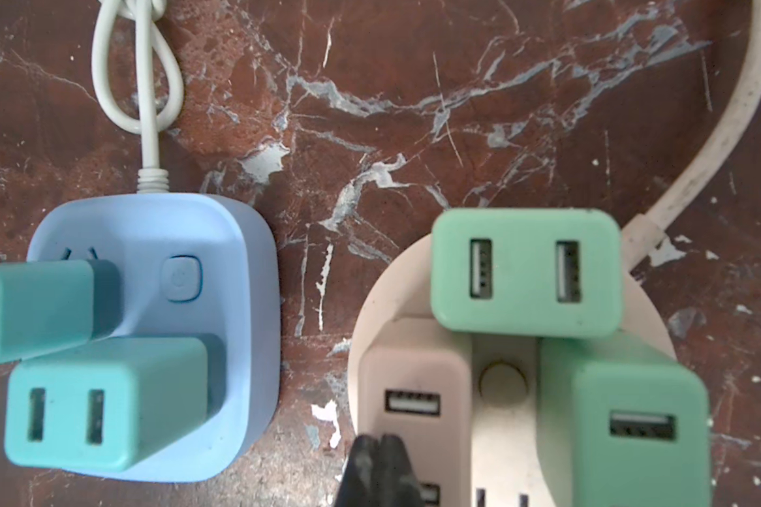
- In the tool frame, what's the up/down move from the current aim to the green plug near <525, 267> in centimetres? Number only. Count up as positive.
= +3.3
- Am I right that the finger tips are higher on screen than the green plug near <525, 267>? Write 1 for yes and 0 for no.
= 0
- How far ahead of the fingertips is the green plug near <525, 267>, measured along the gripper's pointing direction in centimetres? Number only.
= 1.8
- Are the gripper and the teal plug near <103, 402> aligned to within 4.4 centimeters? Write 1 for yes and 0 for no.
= 0
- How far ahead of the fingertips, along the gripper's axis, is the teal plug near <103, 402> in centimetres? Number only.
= 2.0
